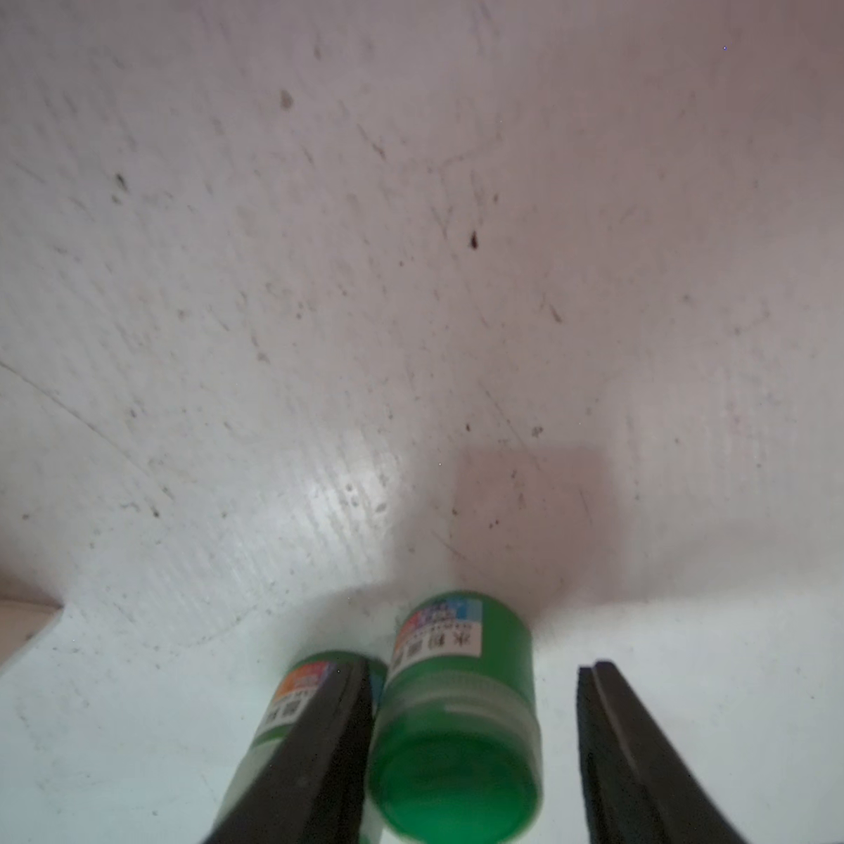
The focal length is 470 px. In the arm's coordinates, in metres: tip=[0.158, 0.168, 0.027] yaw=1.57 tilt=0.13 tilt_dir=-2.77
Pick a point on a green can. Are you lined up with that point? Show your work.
Green can: at (458, 730)
Where the gripper would land: (486, 691)
Gap right in the image ≈ -0.005 m
Gap up in the image ≈ 0.005 m (measured parallel to the ground, though from here the point appears below the landing spot)
Image right, in the arm's axes = (cos(yaw), sin(yaw)) = (cos(1.57), sin(1.57)) = (0.001, 1.000)
Image up, in the arm's axes = (-sin(yaw), cos(yaw)) = (-1.000, 0.001)
Move = gap right × image right + gap up × image up = -0.005 × (0.001, 1.000) + 0.005 × (-1.000, 0.001) = (-0.005, -0.005) m
Target = tip + move = (0.158, 0.168) + (-0.005, -0.005) = (0.153, 0.163) m
Length of the move = √((-0.005)² + (-0.005)²) = 0.007 m
Lined up (within 0.02 m)? 0.007 < 0.02, so yes
